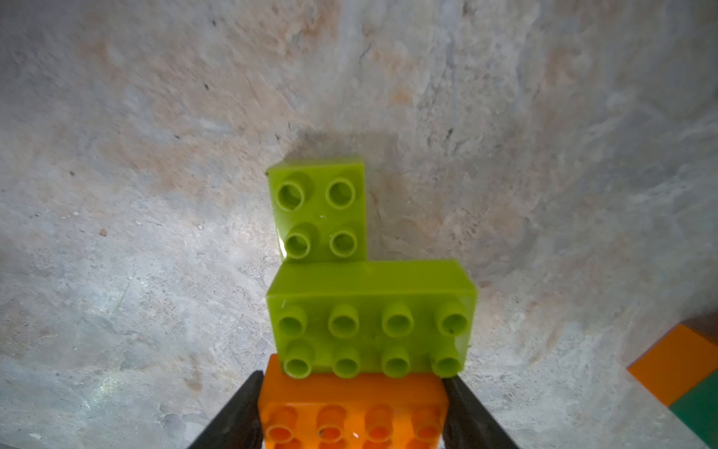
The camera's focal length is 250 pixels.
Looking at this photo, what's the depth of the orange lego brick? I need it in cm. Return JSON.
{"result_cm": 7.8}
